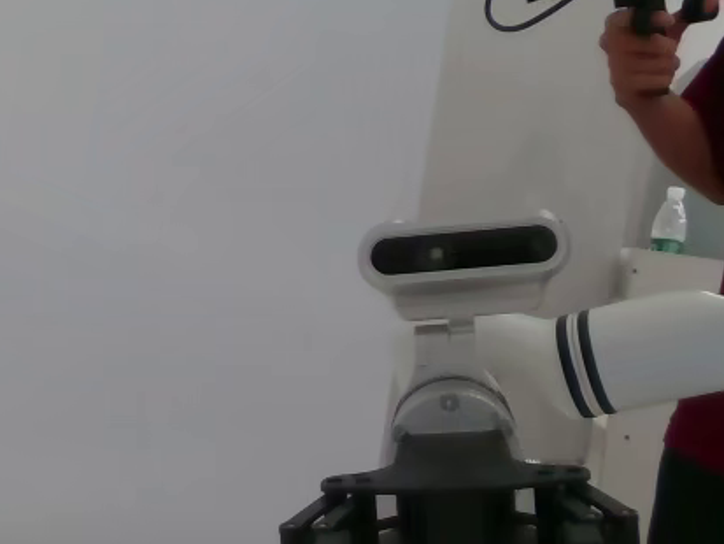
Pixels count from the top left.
How far from the camera would you say the point at column 37, row 123 is? Measure in centimetres. Reply in plain English.
Answer: Seen from the camera, the point at column 37, row 123 lies at a depth of 91 cm.
What's the distance to the point at column 297, row 251 from the camera position? Measure in centimetres. Reply in plain English.
Answer: The point at column 297, row 251 has a depth from the camera of 93 cm.
What's the camera's distance to the point at column 323, row 107? Measure in centimetres. Reply in plain English.
Answer: From the look of it, the point at column 323, row 107 is 93 cm from the camera.
